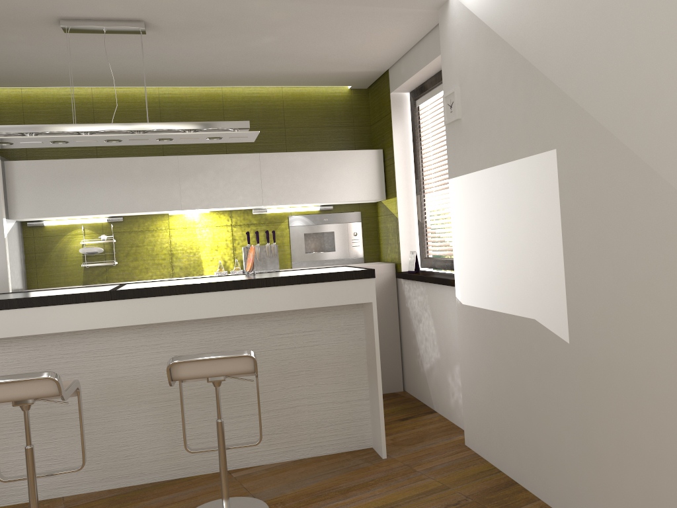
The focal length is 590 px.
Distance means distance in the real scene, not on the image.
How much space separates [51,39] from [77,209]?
1.31 meters

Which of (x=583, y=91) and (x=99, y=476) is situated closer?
(x=583, y=91)

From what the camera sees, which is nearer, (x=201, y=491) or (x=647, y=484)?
(x=647, y=484)

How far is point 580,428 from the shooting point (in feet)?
8.21

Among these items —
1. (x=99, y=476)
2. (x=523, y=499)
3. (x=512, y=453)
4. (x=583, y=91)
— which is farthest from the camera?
(x=99, y=476)

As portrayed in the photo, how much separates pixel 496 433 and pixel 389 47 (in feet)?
8.85

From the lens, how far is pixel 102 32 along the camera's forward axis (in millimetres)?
3445

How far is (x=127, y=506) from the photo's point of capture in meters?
3.08

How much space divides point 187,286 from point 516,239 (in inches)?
68.9

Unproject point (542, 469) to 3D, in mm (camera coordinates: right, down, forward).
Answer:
(977, 1031, 2809)

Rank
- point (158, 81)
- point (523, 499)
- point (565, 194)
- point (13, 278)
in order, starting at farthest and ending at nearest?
point (158, 81), point (13, 278), point (523, 499), point (565, 194)

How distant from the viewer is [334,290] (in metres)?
3.41

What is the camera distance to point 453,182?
3518 mm

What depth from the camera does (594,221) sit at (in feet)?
7.60

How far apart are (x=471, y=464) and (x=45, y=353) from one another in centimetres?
245

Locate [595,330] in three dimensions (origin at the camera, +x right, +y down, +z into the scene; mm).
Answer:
(1034, 308, 2361)

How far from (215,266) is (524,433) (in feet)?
9.81

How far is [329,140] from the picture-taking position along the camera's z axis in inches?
207

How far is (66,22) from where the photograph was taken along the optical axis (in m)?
3.31

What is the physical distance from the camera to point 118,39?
3.68 metres

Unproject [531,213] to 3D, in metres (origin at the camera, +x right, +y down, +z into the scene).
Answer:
(0.90, -0.19, 2.74)

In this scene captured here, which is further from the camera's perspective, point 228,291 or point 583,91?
point 228,291

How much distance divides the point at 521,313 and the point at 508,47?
1.29 metres
